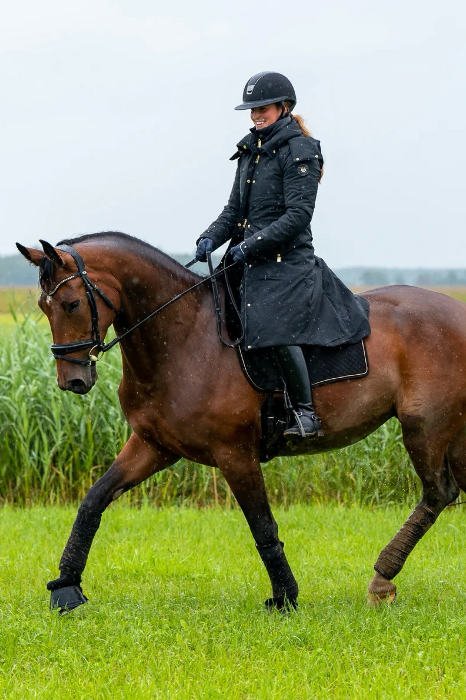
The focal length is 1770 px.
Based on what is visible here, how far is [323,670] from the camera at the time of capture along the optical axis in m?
9.00

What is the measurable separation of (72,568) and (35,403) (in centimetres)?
801

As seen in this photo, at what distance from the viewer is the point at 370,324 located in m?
11.3

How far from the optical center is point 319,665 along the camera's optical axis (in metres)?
9.20

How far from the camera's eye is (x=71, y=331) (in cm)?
970

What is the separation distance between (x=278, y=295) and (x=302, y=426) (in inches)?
31.1

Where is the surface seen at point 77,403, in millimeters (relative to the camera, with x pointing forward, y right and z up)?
(18875, -1656, -569)

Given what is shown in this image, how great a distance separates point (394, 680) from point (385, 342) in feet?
9.91

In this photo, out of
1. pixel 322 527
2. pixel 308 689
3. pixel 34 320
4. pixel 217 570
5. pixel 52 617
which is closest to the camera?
pixel 308 689

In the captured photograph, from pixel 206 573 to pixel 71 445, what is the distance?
5.86 metres

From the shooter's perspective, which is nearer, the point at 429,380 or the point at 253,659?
the point at 253,659

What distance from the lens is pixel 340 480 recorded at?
59.8 ft

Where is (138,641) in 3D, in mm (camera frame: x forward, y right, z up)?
(9773, -521, -1604)

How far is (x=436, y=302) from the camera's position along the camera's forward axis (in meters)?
11.8

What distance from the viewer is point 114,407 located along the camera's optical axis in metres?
18.8

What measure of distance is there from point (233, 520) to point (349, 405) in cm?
545

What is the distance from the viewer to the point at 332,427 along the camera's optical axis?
11.1 meters

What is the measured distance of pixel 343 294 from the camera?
11.2 m

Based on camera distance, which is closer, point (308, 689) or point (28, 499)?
point (308, 689)

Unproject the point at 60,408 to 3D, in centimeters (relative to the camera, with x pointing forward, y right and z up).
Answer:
(1870, -182, -62)

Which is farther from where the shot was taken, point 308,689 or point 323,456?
point 323,456

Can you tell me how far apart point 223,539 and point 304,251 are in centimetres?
480

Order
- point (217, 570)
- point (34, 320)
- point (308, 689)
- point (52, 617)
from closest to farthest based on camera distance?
1. point (308, 689)
2. point (52, 617)
3. point (217, 570)
4. point (34, 320)
